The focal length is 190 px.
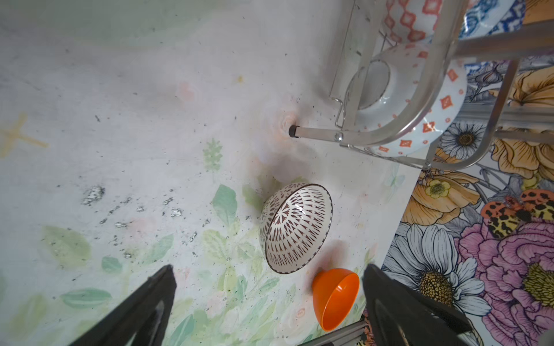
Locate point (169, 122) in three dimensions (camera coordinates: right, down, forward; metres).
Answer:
(-0.095, -0.038, 0.184)

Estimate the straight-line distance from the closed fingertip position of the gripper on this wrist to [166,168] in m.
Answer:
0.150

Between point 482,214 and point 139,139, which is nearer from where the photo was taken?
point 139,139

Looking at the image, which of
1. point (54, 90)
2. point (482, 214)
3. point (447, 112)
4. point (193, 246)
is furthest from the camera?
point (482, 214)

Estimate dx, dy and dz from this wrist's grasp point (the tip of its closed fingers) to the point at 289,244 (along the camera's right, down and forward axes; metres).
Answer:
(0.029, 0.055, 0.191)

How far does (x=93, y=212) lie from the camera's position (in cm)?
16.8

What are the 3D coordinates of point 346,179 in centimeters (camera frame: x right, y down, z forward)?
(15.0, 2.3, 38.1)

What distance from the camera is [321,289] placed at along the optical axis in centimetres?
36.7

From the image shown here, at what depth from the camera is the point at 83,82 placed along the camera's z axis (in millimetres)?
146

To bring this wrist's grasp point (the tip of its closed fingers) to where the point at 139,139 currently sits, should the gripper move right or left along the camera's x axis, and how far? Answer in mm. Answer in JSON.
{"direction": "left", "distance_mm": 116}

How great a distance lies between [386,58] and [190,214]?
0.255m

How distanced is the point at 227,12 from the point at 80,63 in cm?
12.9

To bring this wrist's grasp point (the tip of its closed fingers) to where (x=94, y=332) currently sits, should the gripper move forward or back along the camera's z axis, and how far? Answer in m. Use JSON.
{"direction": "back", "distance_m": 0.039}

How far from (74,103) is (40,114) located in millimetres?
21

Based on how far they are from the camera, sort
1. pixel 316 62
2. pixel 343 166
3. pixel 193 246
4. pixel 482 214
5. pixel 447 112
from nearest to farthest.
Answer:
pixel 447 112 → pixel 193 246 → pixel 316 62 → pixel 343 166 → pixel 482 214

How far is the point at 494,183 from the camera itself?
0.549m

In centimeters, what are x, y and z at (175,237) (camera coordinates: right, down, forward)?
(-10.4, 7.3, 21.4)

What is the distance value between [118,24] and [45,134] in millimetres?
93

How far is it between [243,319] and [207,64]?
13.51 inches

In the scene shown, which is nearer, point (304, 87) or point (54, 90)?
point (54, 90)

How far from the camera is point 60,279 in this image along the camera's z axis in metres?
0.166

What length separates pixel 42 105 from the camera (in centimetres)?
13.7

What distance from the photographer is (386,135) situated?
0.167 metres

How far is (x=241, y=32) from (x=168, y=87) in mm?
92

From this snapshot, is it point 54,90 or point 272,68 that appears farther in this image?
point 272,68

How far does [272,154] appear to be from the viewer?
0.263 meters

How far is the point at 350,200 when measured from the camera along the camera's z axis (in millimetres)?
410
